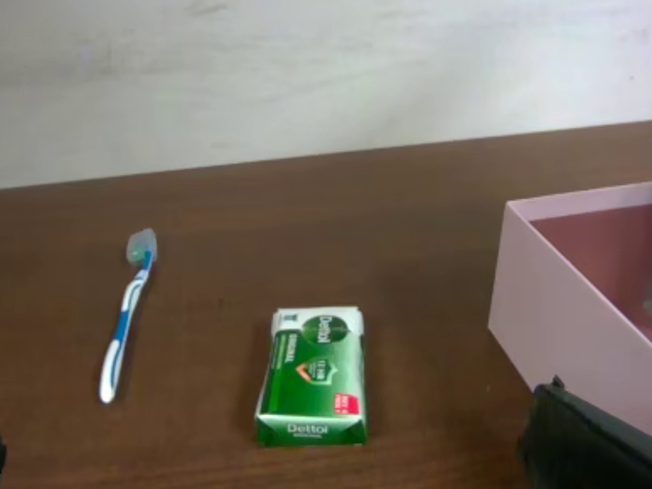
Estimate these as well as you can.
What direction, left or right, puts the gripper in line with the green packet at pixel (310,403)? Right
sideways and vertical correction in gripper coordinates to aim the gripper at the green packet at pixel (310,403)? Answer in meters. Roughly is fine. Right: 0.02 meters, down: 0.13 meters
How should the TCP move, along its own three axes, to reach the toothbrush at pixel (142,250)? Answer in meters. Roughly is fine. Left: 0.10 meters, down: 0.15 meters, forward: 0.33 meters
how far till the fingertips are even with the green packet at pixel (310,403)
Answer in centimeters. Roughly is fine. 14 centimeters
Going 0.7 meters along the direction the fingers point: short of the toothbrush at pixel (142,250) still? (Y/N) N
